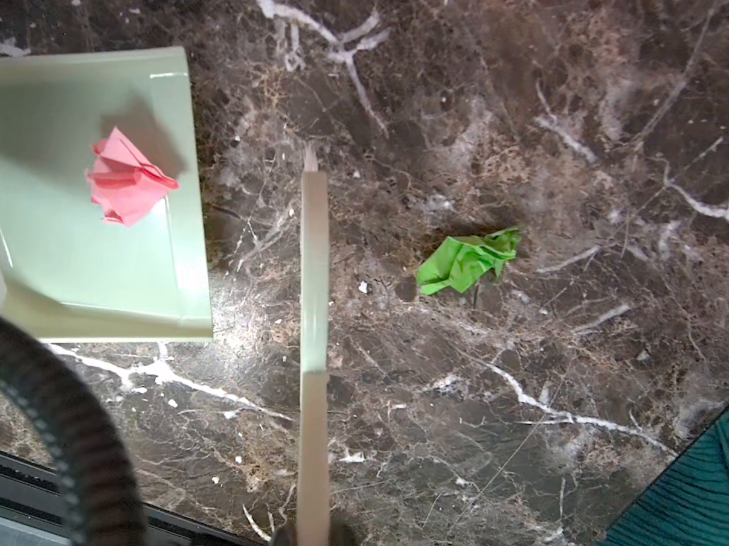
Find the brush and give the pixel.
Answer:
(314, 268)

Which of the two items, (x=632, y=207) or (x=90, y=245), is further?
(x=632, y=207)

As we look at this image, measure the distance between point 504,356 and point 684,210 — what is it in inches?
5.62

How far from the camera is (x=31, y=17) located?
0.200m

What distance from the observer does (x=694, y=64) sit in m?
0.279

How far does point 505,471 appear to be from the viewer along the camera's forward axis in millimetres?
346

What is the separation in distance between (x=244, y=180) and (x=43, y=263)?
12.3 centimetres

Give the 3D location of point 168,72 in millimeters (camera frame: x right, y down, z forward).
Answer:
(-89, -84, 182)

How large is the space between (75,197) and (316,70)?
14.5 cm

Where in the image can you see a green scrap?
(470,262)

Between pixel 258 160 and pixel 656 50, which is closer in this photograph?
pixel 258 160

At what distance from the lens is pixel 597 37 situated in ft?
0.864

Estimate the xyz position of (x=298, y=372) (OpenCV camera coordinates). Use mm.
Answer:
(-49, 68, 284)

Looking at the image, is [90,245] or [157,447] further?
[157,447]

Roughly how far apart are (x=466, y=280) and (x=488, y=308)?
0.122ft

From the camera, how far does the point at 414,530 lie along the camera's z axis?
0.348 metres

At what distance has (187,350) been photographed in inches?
10.37

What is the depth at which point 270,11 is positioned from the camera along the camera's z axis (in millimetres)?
224

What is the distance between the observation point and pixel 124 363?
0.843 ft

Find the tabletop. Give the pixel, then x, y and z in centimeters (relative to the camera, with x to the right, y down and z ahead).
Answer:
(548, 99), at (10.5, -9.3, 26.7)
